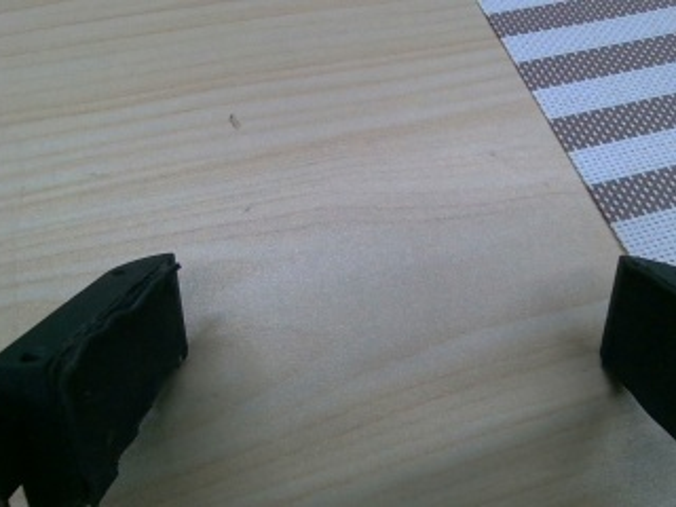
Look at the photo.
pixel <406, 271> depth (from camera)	10.5 centimetres.
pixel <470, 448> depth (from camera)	8.8 centimetres.
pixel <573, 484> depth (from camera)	8.4 centimetres.
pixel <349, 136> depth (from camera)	12.4 centimetres.
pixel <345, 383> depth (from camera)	9.4 centimetres.
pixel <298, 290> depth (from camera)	10.4 centimetres.
